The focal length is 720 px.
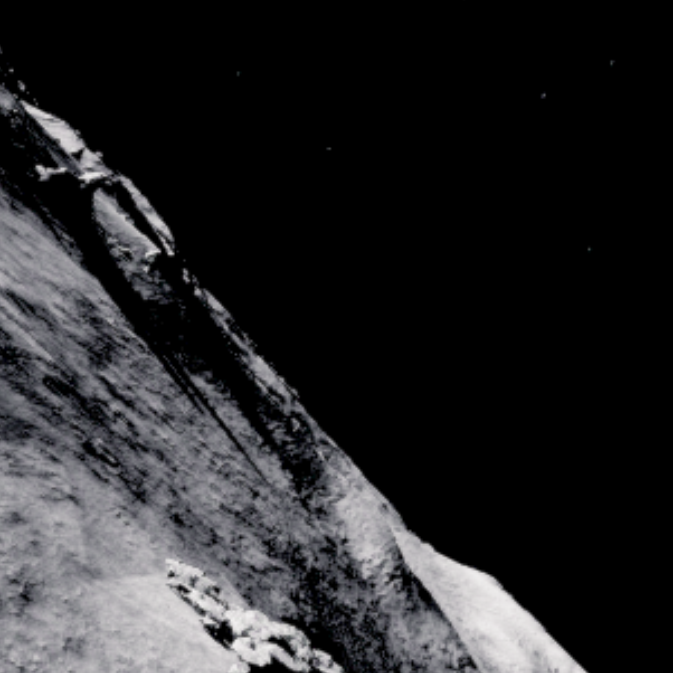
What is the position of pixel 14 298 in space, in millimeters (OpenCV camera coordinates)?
(-12428, -1432, 26322)

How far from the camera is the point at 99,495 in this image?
1695 cm

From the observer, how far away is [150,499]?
2231cm

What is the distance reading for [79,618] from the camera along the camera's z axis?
1092 cm

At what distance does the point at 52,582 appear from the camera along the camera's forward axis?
11029 millimetres

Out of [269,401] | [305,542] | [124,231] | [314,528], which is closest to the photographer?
[305,542]

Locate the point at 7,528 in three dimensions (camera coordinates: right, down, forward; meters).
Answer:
(-5.34, 3.12, 11.05)

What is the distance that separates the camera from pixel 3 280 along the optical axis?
27169 millimetres

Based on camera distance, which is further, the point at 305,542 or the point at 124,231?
the point at 124,231

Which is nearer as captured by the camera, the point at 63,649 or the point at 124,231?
the point at 63,649

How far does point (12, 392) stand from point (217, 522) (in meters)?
17.6

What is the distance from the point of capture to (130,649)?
11.5 m

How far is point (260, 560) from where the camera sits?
3540cm

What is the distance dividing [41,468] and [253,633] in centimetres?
582

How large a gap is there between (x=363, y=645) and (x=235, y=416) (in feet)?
77.7

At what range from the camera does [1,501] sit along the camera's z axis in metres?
11.6

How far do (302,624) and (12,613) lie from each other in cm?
2742

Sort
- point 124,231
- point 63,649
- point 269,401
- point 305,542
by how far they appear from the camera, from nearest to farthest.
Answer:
point 63,649 → point 305,542 → point 124,231 → point 269,401

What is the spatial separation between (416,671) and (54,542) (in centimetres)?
4729

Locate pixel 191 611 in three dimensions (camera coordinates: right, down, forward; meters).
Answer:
(-3.29, 6.12, 15.58)

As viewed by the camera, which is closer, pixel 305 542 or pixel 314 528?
pixel 305 542

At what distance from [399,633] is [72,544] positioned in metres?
48.9

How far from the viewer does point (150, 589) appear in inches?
582
